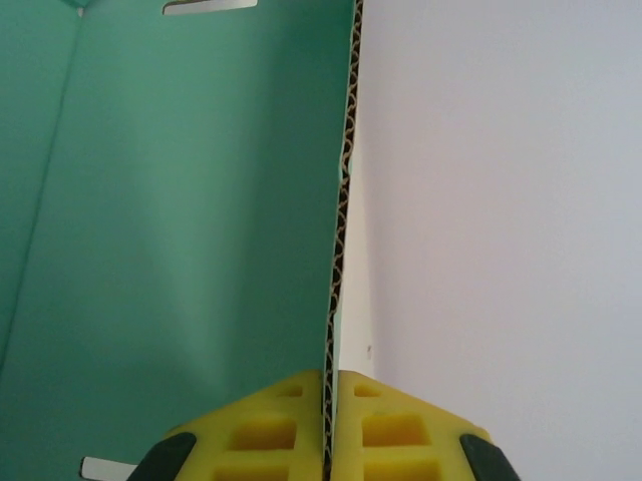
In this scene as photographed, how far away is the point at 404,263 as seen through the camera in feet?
1.854

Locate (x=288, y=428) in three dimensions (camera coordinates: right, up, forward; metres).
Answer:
(-0.006, -0.034, 0.070)

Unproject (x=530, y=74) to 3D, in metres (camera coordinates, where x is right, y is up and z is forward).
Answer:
(0.251, 0.201, 0.470)

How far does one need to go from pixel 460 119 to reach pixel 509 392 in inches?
14.68

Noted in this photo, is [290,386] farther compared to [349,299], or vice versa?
[349,299]

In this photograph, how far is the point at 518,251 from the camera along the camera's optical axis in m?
0.503

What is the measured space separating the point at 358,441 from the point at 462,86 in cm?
52.7

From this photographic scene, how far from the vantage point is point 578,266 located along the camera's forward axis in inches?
18.74

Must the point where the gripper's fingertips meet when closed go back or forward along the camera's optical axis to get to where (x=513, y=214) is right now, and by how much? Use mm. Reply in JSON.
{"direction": "forward", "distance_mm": 406}

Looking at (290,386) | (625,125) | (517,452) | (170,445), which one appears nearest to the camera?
(170,445)

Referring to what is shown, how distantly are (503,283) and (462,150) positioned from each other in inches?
7.19

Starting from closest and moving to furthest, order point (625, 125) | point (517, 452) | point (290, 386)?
1. point (290, 386)
2. point (625, 125)
3. point (517, 452)

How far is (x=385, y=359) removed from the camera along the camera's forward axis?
1.876ft

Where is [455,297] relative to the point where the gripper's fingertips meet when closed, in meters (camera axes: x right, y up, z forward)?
(0.184, -0.044, 0.450)

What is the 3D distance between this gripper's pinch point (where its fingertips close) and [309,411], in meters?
0.023

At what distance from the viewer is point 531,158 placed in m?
0.482

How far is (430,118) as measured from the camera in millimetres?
524

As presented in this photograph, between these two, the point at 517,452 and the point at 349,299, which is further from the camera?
the point at 517,452

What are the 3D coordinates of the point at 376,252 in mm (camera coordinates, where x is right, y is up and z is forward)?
(75, -17, 551)

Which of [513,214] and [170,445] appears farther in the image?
[513,214]

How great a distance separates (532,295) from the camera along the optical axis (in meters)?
0.503

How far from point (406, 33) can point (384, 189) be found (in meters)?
0.210

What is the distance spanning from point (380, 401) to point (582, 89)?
517mm

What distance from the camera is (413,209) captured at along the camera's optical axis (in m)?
0.550

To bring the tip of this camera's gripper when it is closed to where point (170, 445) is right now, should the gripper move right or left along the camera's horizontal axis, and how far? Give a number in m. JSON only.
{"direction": "left", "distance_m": 0.025}

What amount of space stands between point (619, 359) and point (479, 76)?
1.272 ft

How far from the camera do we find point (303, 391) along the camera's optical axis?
0.262 ft
